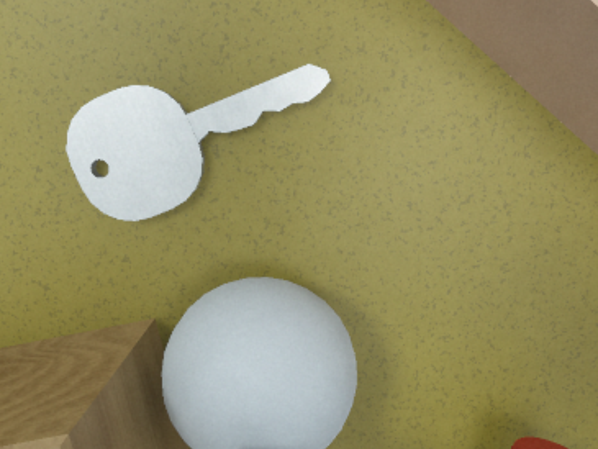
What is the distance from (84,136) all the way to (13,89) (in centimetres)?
1.9

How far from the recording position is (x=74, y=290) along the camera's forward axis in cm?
14.1

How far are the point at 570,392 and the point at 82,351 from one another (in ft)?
0.368

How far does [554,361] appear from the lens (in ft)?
0.470

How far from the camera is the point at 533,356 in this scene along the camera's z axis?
0.143 meters

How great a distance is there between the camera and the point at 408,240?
0.455ft

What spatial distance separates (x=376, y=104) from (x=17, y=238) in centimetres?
8.5

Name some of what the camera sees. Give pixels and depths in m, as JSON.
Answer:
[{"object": "key", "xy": [164, 140], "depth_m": 0.132}, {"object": "ball", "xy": [259, 372], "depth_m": 0.105}]

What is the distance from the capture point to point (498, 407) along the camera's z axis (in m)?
0.145

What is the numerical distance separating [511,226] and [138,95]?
0.087 metres

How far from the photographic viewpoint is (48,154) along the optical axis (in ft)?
0.446

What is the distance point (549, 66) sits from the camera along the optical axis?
111 millimetres

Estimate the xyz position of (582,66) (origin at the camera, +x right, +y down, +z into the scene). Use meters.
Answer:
(0.046, -0.026, 0.100)

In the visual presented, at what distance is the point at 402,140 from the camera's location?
0.135 metres

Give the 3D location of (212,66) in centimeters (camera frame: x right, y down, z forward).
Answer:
(-1.8, -3.4, 13.3)
